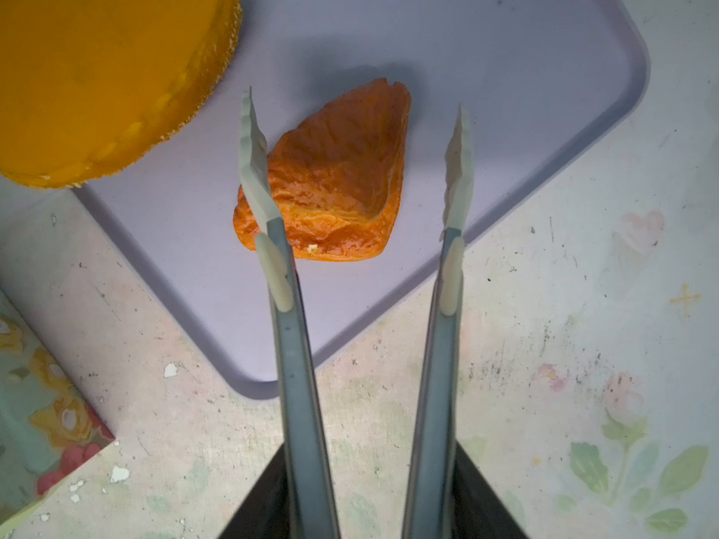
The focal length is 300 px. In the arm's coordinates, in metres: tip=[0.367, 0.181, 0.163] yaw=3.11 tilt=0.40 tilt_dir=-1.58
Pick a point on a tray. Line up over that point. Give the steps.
Tray: at (545, 64)
Spot straight below the gripper: (363, 335)
Offset right in the picture ≈ 0.134 m
Offset up in the picture ≈ 0.192 m
Picture right, in the arm's axes = (cos(yaw), sin(yaw)) = (cos(3.11), sin(3.11)) = (-1.000, 0.032)
Picture up, in the arm's axes = (-sin(yaw), cos(yaw)) = (-0.032, -1.000)
Move = offset right × picture right + offset up × picture up = 0.134 × (-1.000, 0.032) + 0.192 × (-0.032, -1.000) = (-0.140, -0.188) m
Target = tip + move = (0.367, 0.181) + (-0.140, -0.188) = (0.227, -0.007) m
Length of the move = √((-0.140)² + (-0.188)²) = 0.234 m
Lined up to begin with (within 0.02 m)? 0.234 ≥ 0.02, so no
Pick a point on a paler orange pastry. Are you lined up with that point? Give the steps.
Paler orange pastry: at (335, 163)
Spot straight below the gripper: (363, 335)
Offset right in the picture ≈ -0.017 m
Offset up in the picture ≈ 0.113 m
Picture right, in the arm's axes = (cos(yaw), sin(yaw)) = (cos(3.11), sin(3.11)) = (-1.000, 0.032)
Picture up, in the arm's axes = (-sin(yaw), cos(yaw)) = (-0.032, -1.000)
Move = offset right × picture right + offset up × picture up = -0.017 × (-1.000, 0.032) + 0.113 × (-0.032, -1.000) = (0.013, -0.114) m
Target = tip + move = (0.367, 0.181) + (0.013, -0.114) = (0.380, 0.067) m
Length of the move = √(0.013² + (-0.114)²) = 0.115 m
Lined up (within 0.02 m)? 0.115 ≥ 0.02, so no
